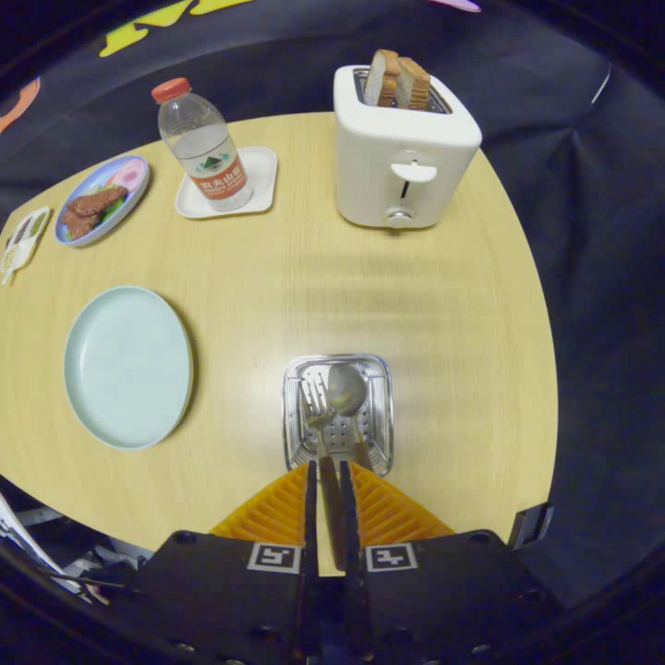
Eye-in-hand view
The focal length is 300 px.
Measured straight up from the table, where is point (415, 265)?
about 0.0cm

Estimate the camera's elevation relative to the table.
about 29.8cm

